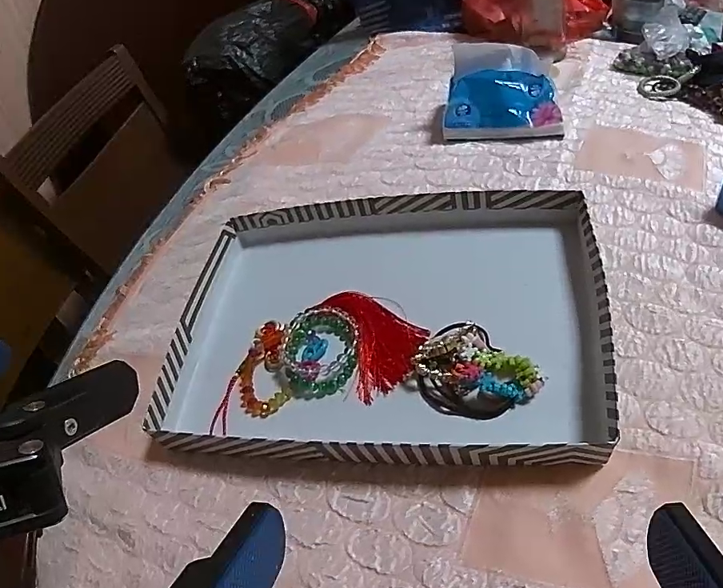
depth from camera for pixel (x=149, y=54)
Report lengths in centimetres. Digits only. 93
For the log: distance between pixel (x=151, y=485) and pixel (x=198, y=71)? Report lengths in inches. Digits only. 31
